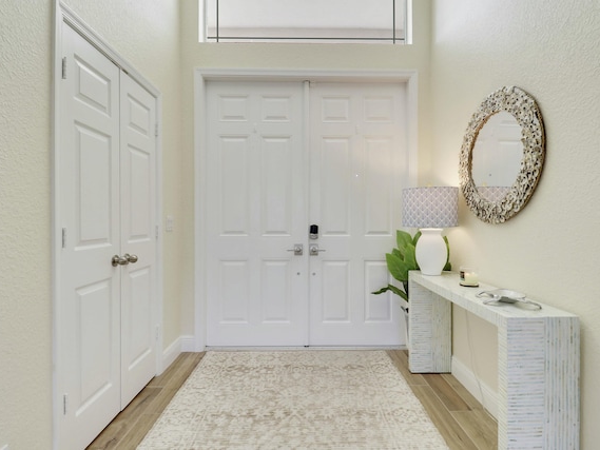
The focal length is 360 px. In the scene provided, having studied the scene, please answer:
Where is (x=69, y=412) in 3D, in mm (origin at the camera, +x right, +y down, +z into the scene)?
(-1056, 859, 1648)

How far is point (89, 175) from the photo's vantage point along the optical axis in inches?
71.4

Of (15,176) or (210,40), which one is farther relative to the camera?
(210,40)

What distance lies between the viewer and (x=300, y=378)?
2.55m

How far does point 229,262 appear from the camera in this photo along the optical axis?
10.5 ft

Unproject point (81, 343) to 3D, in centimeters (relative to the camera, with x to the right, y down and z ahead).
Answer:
(-106, 57, 175)

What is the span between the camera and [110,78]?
6.64 ft

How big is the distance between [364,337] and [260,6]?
10.2ft

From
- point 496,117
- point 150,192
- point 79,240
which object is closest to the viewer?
point 79,240

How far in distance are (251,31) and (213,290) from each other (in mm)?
2344

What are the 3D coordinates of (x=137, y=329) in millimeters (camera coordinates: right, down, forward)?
(-1062, 684, 2350)

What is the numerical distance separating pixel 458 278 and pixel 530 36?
1.44m

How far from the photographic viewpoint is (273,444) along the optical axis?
1.82 m

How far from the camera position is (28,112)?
1.42 metres

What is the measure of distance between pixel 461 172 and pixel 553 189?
0.88 meters

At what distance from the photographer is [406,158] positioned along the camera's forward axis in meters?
3.17

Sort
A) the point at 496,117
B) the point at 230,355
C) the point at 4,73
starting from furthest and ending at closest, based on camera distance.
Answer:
1. the point at 230,355
2. the point at 496,117
3. the point at 4,73

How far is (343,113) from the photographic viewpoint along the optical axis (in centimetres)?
320

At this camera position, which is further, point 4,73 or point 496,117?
point 496,117

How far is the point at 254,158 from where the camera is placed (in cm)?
318

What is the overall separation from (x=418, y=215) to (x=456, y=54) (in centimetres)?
126

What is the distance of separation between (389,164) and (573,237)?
5.98 feet

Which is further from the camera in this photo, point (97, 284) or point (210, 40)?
point (210, 40)
